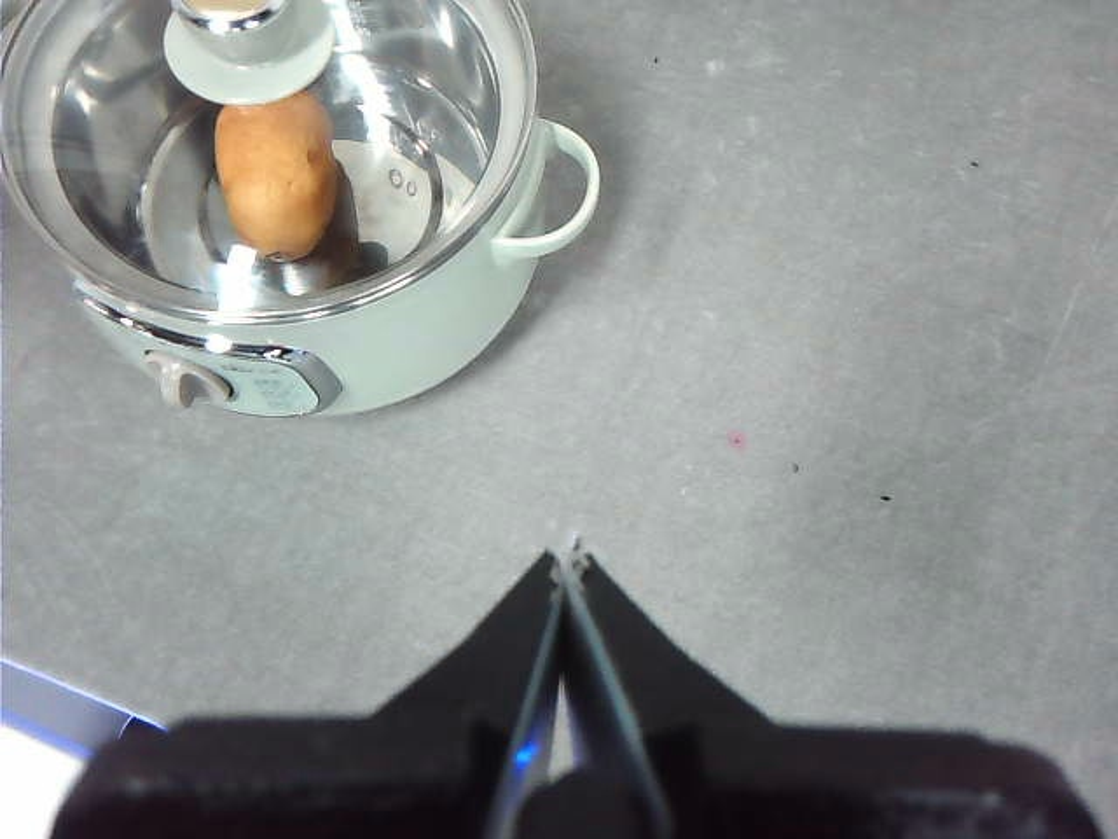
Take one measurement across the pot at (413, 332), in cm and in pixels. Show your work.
True size ≈ 24.6 cm
Edge pixels: (18, 208), (594, 208)
Size in pixels = 594 - 18 = 576 px
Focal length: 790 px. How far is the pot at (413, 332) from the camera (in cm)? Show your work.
Depth = focal length · true size / size in pixels = 790 · 24.6 / 576 = 33.7 cm
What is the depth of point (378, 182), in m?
0.480
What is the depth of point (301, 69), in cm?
32.6
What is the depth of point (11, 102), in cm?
33.5
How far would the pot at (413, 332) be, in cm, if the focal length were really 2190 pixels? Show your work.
Depth = focal length · true size / size in pixels = 2190 · 24.6 / 576 = 93.5 cm
